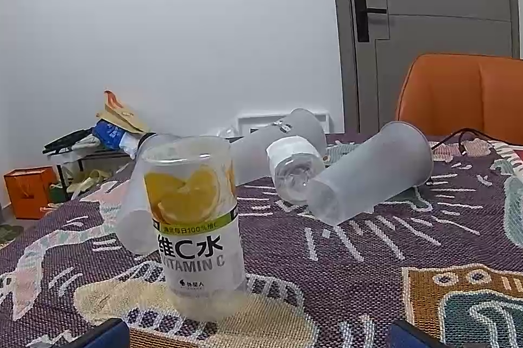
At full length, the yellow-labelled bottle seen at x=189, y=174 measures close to 13.4 cm.
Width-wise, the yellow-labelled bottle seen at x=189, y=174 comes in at 5.5 cm.
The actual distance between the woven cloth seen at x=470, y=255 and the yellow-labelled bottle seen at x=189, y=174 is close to 25.5 cm.
